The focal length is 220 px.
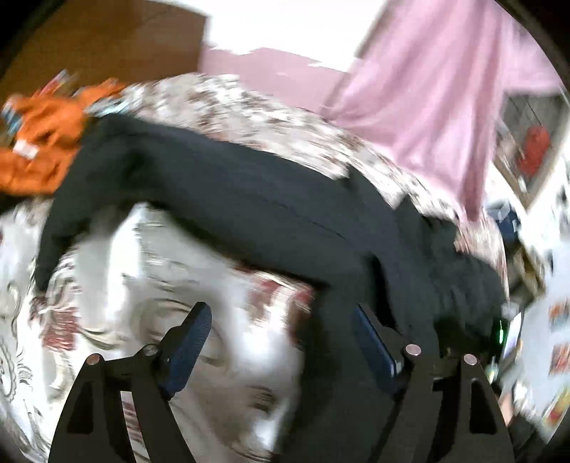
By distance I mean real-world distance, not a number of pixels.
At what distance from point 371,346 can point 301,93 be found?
1251 millimetres

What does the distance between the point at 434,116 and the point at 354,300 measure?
1227 millimetres

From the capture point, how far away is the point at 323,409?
0.114 meters

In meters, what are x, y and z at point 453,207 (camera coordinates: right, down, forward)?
(0.993, -0.234, 0.964)

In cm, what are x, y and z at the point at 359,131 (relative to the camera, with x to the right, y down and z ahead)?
(40.9, -60.9, 98.3)

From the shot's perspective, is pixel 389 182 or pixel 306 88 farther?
pixel 306 88

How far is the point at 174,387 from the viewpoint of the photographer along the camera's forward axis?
0.062m

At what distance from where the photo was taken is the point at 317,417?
0.364ft

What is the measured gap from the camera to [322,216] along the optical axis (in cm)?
19.1

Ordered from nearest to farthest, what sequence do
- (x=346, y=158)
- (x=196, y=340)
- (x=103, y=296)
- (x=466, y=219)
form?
(x=196, y=340), (x=103, y=296), (x=346, y=158), (x=466, y=219)

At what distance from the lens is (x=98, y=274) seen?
0.127 metres

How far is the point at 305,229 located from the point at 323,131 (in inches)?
30.98

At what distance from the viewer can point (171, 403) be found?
0.095 m

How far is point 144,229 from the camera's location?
0.159m

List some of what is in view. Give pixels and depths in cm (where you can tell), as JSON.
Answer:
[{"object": "jacket", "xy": [232, 199]}, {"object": "orange garment", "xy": [42, 142]}, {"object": "wooden headboard", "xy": [107, 42]}, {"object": "floral cover", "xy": [118, 270], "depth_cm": 13.6}]

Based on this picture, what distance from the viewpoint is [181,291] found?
0.144 meters

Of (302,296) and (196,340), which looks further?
(302,296)

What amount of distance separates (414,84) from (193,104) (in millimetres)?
1033
